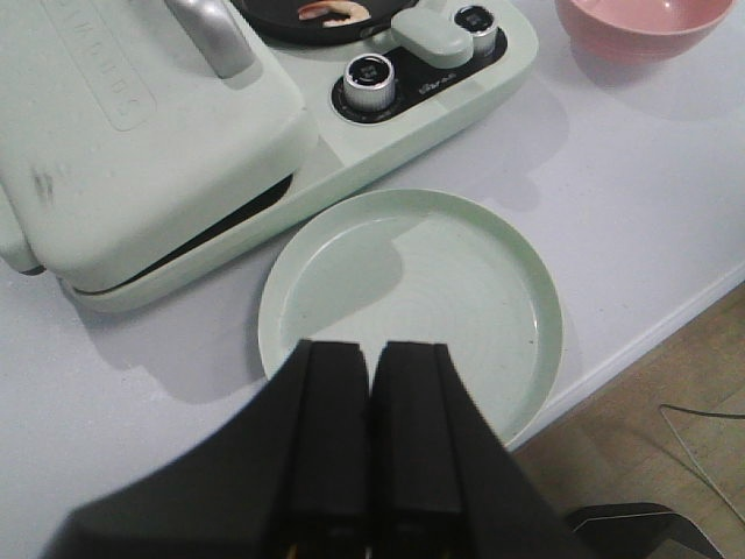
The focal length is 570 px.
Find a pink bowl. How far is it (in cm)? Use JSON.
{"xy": [632, 32], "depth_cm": 40.6}
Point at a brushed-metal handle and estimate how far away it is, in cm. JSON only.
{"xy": [207, 22], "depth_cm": 28.8}
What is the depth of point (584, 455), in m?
1.056
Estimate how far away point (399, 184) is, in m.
0.417
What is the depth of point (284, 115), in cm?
30.1
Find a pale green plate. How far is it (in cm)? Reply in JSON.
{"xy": [394, 264], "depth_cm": 37.9}
